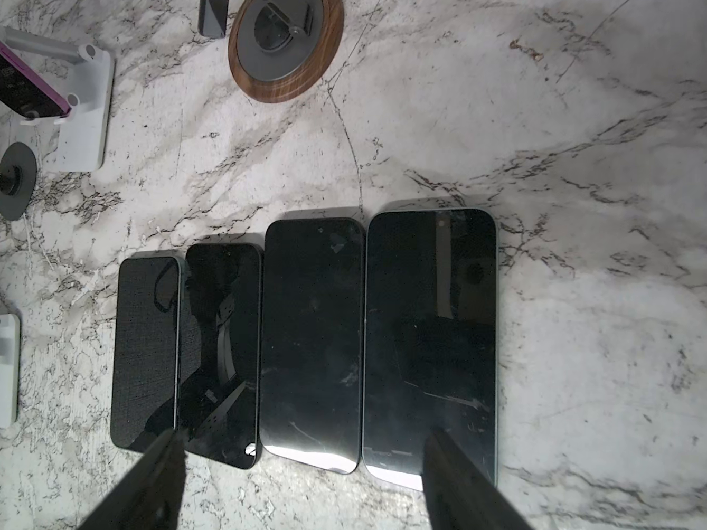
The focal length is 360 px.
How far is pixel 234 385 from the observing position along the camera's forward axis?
0.805 feet

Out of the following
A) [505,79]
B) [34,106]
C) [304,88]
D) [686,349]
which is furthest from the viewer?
[34,106]

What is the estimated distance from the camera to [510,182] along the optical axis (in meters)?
0.207

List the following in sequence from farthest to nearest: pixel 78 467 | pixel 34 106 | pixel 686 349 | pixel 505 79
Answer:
pixel 78 467 → pixel 34 106 → pixel 505 79 → pixel 686 349

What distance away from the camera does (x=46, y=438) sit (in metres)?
0.312

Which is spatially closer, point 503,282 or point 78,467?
point 503,282

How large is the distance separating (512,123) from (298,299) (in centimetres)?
15.7

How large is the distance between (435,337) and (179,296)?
190 millimetres

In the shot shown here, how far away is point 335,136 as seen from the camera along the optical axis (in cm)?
23.9

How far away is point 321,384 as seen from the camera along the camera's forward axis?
226 mm

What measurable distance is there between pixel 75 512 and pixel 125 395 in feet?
0.417

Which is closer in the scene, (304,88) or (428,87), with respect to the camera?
(428,87)

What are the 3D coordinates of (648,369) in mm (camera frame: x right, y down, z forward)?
(134, 45, 189)

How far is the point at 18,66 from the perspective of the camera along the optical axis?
22.8cm

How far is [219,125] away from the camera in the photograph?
268mm

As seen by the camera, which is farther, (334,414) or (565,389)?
(334,414)

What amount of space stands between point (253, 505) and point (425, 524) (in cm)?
11.5

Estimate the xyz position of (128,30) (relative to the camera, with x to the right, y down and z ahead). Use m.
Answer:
(-0.217, -0.212, 0.304)

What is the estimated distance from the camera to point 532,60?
8.08 inches

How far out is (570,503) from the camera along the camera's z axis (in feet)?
0.640

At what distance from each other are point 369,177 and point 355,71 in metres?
0.070

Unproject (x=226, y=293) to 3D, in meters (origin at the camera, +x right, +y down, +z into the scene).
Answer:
(-0.094, 0.019, 0.250)

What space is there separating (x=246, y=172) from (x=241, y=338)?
4.57 inches
